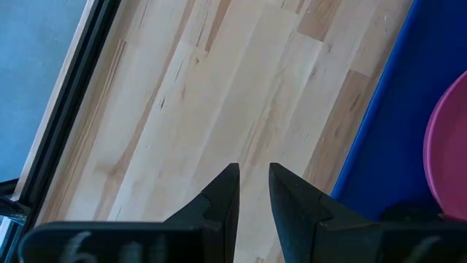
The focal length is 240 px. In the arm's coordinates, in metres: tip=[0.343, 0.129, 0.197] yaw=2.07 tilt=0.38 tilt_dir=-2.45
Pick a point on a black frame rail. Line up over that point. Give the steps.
Black frame rail: pixel (91, 35)
Where the gripper would land: (255, 151)
Error right in the image ≈ -0.220 m
Error up in the image ≈ 0.158 m
Image right, in the arm's axes = (cos(yaw), sin(yaw)) = (cos(2.07), sin(2.07)) = (-0.479, 0.878)
Image up, in the arm's axes = (-sin(yaw), cos(yaw)) = (-0.878, -0.479)
Move = error right × image right + error up × image up = -0.220 × (-0.479, 0.878) + 0.158 × (-0.878, -0.479) = (-0.033, -0.269) m
Goal = tip + move = (0.343, 0.129) + (-0.033, -0.269) = (0.310, -0.140) m
Distance to move = √((-0.033)² + (-0.269)²) = 0.271 m
Lined up before moving (within 0.02 m)? 0.271 ≥ 0.02, so no
